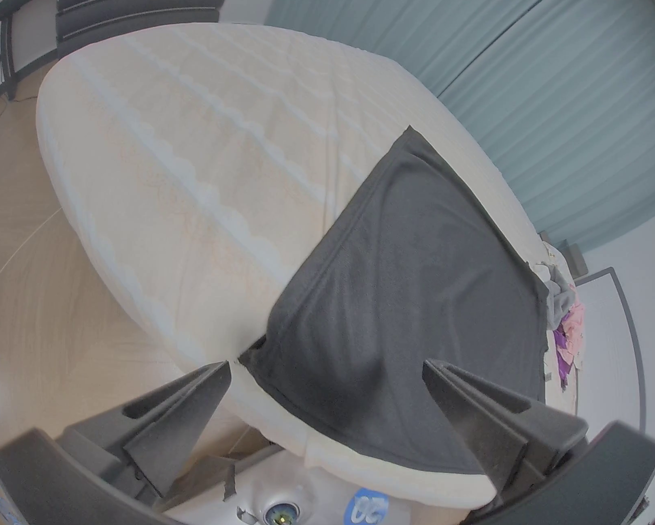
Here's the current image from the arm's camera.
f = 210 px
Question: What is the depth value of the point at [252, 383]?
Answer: Around 0.111 m.

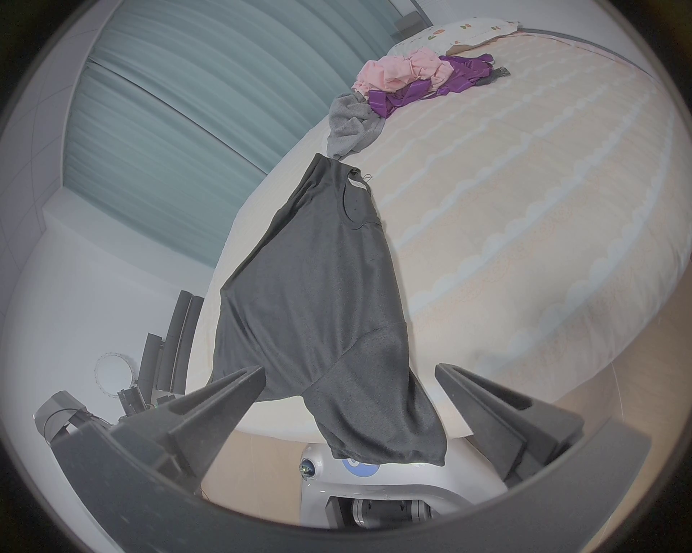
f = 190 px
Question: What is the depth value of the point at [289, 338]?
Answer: Around 0.258 m.

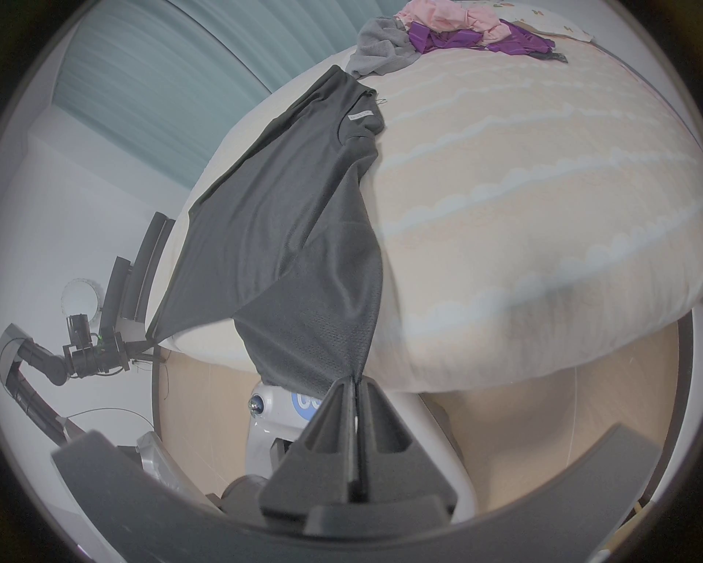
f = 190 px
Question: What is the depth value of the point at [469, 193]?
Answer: Around 0.122 m.

